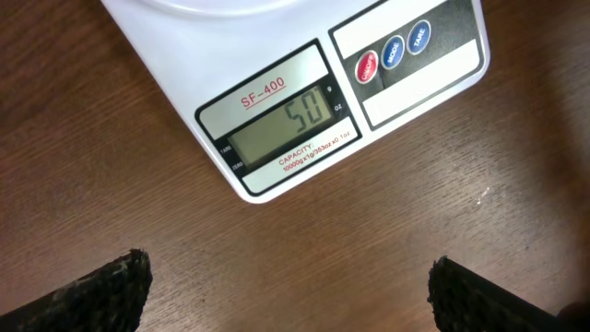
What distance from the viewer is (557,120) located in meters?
0.19

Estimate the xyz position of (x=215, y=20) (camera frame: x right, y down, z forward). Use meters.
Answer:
(-0.035, -0.063, 0.129)

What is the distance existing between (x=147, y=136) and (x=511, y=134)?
0.22 meters

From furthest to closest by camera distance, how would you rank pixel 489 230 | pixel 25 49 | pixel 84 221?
pixel 489 230 → pixel 84 221 → pixel 25 49

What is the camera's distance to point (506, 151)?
0.19 meters

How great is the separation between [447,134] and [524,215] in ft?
0.29

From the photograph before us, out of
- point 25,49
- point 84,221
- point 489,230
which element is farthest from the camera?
point 489,230

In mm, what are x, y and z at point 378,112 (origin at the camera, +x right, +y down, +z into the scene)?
(43, -28, 157)

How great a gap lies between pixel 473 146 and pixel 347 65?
4.06 inches

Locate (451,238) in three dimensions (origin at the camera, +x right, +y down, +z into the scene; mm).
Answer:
(107, 50, 206)

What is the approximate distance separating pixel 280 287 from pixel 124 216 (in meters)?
0.11

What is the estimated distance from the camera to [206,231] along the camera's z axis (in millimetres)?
185

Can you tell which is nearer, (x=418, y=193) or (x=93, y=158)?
(x=93, y=158)

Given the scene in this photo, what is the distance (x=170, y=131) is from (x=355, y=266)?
0.15 m

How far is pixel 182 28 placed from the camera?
5.07 inches

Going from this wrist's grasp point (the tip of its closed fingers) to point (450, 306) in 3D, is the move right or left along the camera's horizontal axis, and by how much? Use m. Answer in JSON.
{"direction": "right", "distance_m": 0.046}

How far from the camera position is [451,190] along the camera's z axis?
0.20 m

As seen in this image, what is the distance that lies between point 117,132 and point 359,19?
138 mm

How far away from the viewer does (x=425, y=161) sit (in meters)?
0.19

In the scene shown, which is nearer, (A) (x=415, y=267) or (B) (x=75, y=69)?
(B) (x=75, y=69)

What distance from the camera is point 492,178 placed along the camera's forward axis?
0.20 m

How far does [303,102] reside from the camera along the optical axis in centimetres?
14.9

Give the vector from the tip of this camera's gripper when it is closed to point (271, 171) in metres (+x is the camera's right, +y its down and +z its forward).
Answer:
(-0.012, -0.031, 0.065)

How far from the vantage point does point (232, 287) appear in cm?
19.8

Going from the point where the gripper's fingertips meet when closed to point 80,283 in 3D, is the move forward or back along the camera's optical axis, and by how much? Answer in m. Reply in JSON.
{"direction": "back", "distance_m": 0.024}

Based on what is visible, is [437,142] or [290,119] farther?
[437,142]

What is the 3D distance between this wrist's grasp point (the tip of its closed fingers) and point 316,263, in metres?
0.11
